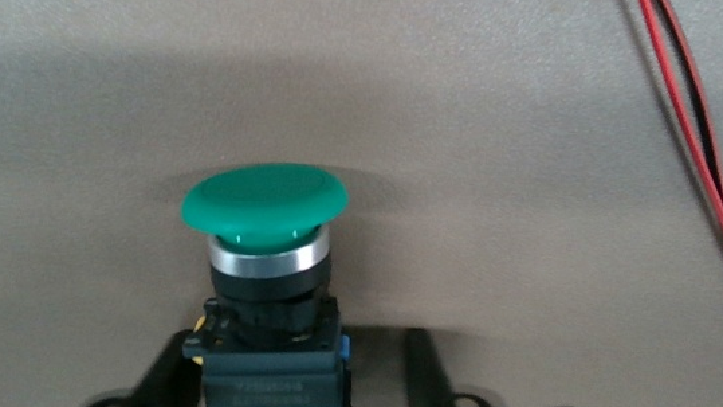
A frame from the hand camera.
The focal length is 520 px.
width of the green-capped button located at <263, 207> in scene:
0.037 m.
